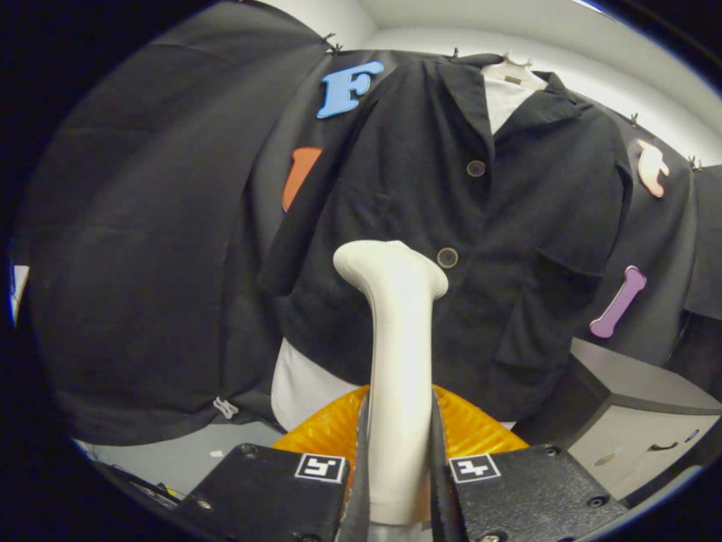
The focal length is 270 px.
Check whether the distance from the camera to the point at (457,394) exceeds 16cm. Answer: no
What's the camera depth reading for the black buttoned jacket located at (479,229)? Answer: 10.5cm
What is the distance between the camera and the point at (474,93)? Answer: 11.3cm
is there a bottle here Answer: no
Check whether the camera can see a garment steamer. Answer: yes
